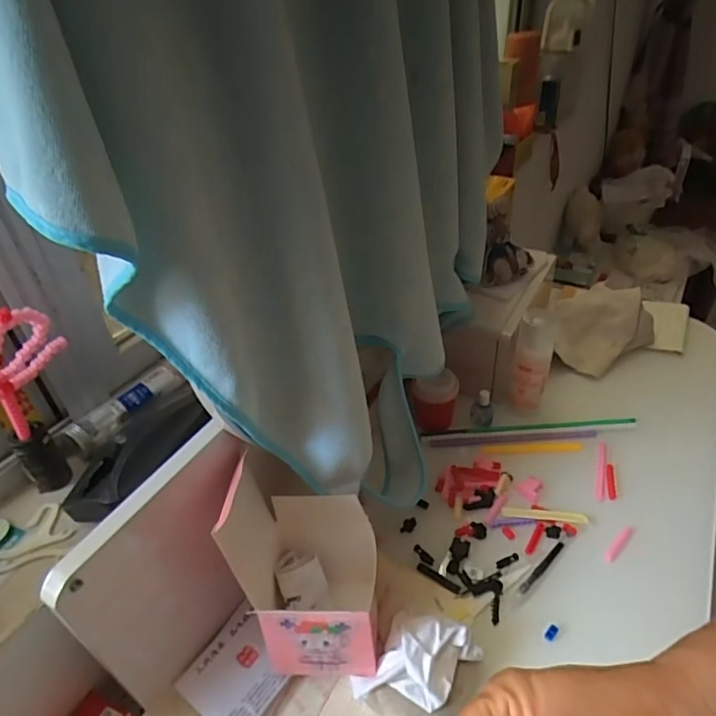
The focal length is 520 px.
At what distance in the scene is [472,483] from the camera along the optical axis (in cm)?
62.8

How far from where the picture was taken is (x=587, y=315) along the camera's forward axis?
78.2 centimetres

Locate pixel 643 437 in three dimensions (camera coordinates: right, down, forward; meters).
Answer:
(0.367, 0.102, 0.667)

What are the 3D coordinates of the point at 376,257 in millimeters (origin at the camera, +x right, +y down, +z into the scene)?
(16, -83, 427)

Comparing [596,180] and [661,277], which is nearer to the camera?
[661,277]

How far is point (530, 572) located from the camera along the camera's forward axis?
0.532m

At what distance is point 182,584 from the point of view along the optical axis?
1.732ft

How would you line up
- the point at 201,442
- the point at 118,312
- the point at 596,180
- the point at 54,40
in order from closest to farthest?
the point at 54,40 < the point at 118,312 < the point at 201,442 < the point at 596,180

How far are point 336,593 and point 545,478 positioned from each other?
11.26 inches

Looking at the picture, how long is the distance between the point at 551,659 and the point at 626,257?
57.29 inches

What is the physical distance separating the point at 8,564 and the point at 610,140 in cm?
199.6

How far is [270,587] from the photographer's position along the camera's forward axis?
1.566ft

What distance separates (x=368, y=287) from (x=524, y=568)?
0.336 meters

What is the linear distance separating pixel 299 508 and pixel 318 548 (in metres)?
0.052

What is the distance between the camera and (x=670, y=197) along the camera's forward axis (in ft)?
5.612

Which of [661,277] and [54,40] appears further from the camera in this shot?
[661,277]

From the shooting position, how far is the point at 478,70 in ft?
1.415

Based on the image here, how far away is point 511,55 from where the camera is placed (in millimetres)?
1122

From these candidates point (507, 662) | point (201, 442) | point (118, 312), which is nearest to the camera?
point (118, 312)

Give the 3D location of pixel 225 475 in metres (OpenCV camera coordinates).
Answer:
(-0.115, 0.102, 0.449)

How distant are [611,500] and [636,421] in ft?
0.458

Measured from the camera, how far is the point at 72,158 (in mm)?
215

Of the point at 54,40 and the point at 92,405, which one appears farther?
the point at 92,405
